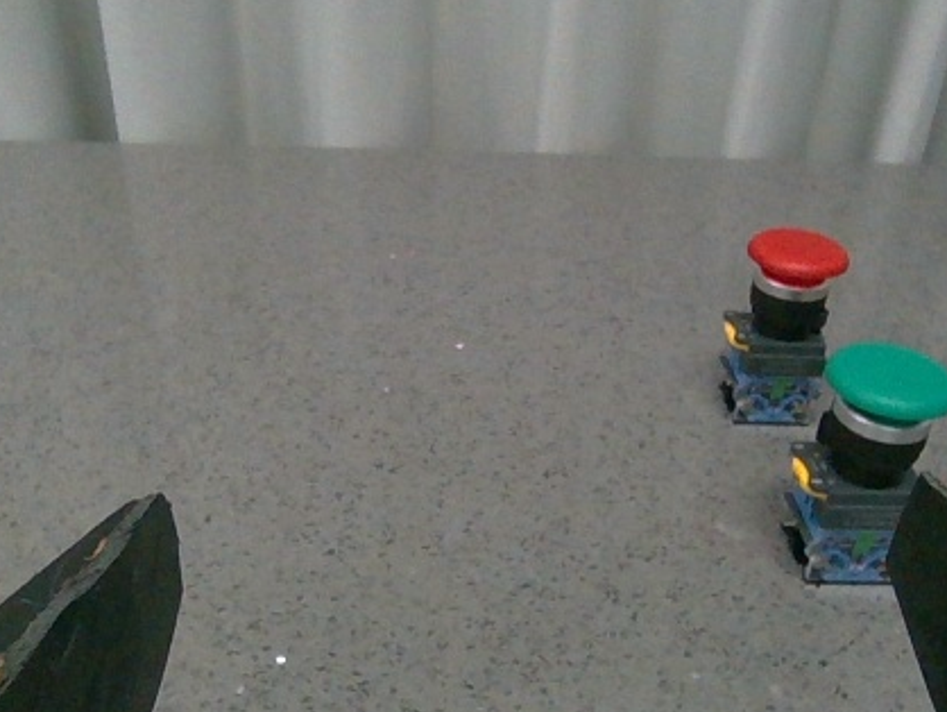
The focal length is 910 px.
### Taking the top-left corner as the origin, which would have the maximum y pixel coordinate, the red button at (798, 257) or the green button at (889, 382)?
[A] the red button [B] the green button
[B] the green button

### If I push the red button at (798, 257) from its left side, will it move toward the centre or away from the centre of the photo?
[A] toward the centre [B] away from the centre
[B] away from the centre

